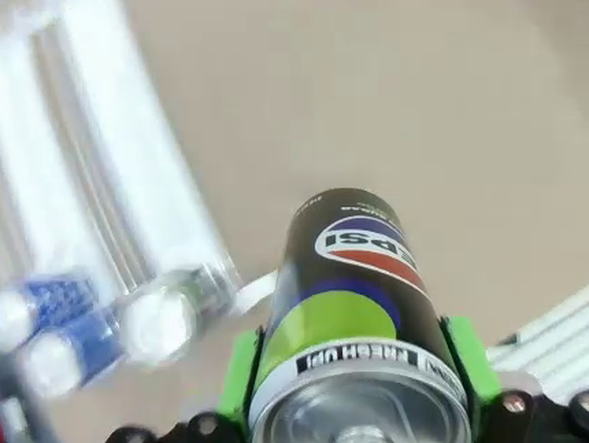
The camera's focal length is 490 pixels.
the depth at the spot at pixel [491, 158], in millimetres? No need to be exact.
455 mm
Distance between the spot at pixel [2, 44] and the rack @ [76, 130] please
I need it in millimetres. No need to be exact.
155 mm
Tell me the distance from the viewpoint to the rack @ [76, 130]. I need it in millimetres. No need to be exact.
472 mm
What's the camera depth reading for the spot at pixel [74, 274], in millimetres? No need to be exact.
442 mm
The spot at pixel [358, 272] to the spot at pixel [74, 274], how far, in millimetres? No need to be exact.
382 mm
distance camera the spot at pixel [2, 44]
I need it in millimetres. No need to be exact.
476 mm
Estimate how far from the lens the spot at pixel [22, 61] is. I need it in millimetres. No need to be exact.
474 mm
